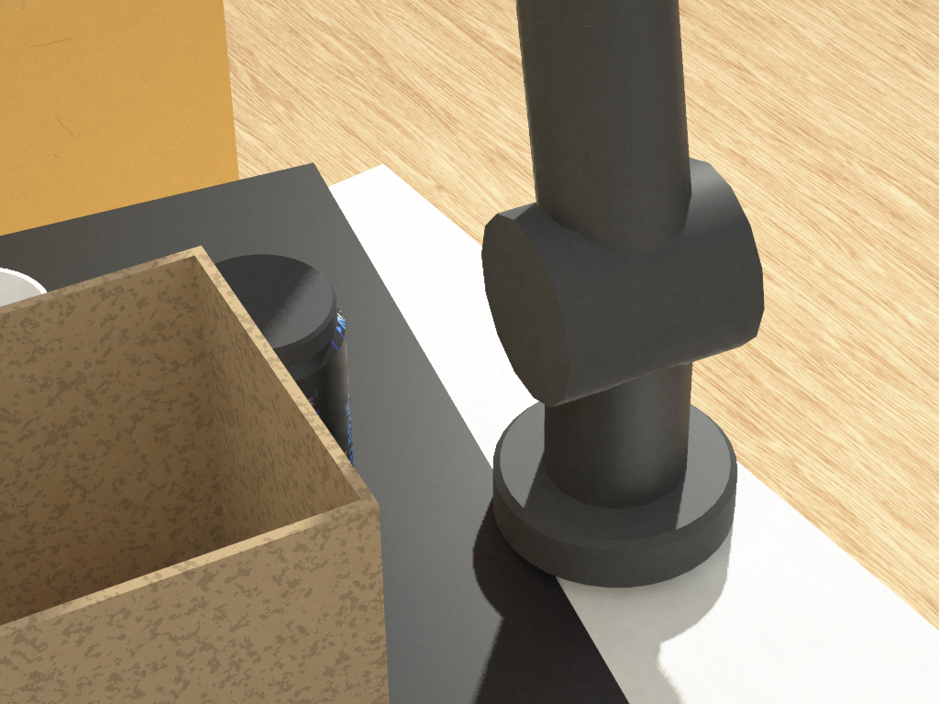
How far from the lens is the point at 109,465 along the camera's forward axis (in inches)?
48.08

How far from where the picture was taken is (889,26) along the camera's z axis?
3239mm

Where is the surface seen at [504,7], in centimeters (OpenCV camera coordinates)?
(4.7, -45.8, 328.7)

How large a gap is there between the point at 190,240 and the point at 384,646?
20.01 inches

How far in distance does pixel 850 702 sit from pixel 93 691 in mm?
411

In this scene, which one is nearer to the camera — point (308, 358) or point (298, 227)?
point (308, 358)

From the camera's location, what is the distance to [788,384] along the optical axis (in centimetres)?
269.3

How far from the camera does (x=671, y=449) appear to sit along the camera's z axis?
1287mm

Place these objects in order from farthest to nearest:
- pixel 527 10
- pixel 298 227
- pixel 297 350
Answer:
pixel 298 227
pixel 297 350
pixel 527 10

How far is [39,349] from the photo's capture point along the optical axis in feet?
3.801

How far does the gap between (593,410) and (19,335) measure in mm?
296

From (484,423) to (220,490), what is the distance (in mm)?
197

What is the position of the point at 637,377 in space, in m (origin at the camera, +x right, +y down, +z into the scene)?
(0.084, 0.013, 1.239)

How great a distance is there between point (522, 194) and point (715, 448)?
1652 mm

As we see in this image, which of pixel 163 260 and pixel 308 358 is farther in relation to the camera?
pixel 308 358

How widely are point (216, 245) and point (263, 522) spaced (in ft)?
1.206

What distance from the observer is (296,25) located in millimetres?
3261

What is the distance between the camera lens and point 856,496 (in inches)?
100.66

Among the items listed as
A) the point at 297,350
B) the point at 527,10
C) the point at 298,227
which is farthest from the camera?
the point at 298,227

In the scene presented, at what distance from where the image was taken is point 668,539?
4.212 feet

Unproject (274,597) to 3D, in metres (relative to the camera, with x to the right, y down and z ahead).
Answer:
(-0.082, 0.103, 1.040)

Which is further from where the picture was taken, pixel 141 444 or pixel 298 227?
pixel 298 227

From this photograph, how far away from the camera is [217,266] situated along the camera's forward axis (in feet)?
4.199
